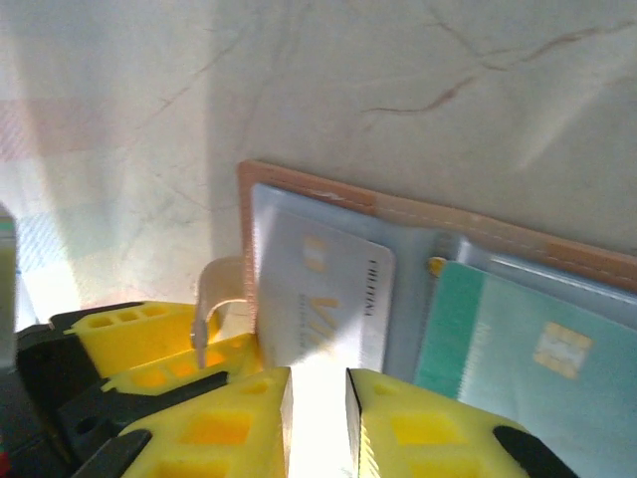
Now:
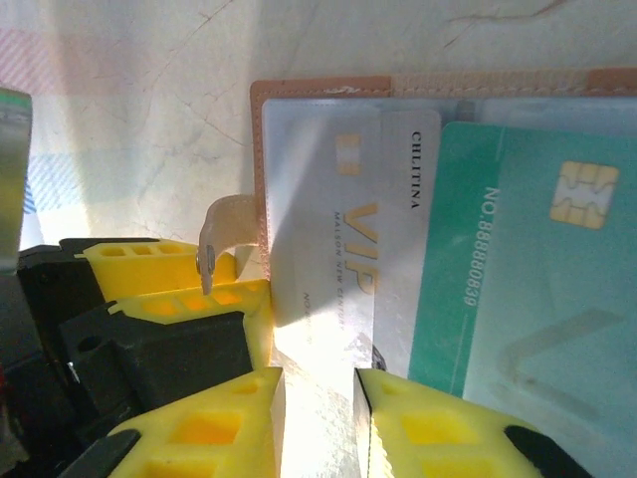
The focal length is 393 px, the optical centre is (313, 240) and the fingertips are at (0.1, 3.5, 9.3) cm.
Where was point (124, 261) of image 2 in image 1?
[112, 330]
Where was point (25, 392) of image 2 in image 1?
[28, 472]
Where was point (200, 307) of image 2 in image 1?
[187, 372]
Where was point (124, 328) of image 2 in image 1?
[118, 405]
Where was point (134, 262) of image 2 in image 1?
[121, 330]
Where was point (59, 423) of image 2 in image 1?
out of view
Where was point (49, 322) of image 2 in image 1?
[46, 404]
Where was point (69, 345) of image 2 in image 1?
[68, 427]
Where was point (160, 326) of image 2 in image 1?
[151, 398]
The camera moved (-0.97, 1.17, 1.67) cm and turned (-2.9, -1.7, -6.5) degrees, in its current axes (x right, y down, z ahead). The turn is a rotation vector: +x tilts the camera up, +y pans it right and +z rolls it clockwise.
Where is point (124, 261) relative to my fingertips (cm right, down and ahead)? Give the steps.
Same point in image 1: (112, 330)
Lens distortion: small
With the camera's turn undone = (112, 330) rotated by (2.9, 1.7, 6.5) degrees = (121, 286)
Parallax in y = 286 - 261 = 25 px
Pixels from centre = 286 - 240 = 46 px
Depth = (focal length * move down - pixels from centre * move ahead) / parallax = (393 * 1.17 - 46 * 1.67) / 25 = (459.81 - 76.82) / 25 = 382.99 / 25 = 15.3 cm
Right of the camera = (x - centre x) * depth / focal length = (124 - 313) * 15.3 / 393 = -7.4 cm
Down from the camera = (y - centre y) * depth / focal length = (261 - 240) * 15.3 / 393 = 0.8 cm
Offset = (right, down, depth) - fingertips = (-7.4, 0.8, 15.3) - (0.1, 3.5, 9.3) = (-7.5, -2.7, 6.0) cm
If I closed now, would that point be between the fingertips? no
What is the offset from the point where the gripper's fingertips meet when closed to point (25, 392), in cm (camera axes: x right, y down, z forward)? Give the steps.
Same point in image 1: (28, 472)
Lens distortion: small
With the camera's turn undone = (28, 472) rotated by (2.9, 1.7, 6.5) degrees = (30, 410)
Parallax in y = 410 - 392 = 18 px
Pixels from centre = 410 - 240 = 170 px
Depth = (focal length * move down - pixels from centre * move ahead) / parallax = (393 * 1.17 - 170 * 1.67) / 18 = (459.81 - 283.9) / 18 = 175.91 / 18 = 9.8 cm
Right of the camera = (x - centre x) * depth / focal length = (25 - 313) * 9.8 / 393 = -7.2 cm
Down from the camera = (y - centre y) * depth / focal length = (392 - 240) * 9.8 / 393 = 3.8 cm
Offset = (right, down, depth) - fingertips = (-7.2, 3.8, 9.8) - (0.1, 3.5, 9.3) = (-7.3, 0.3, 0.5) cm
If I closed now, would that point be between the fingertips? no
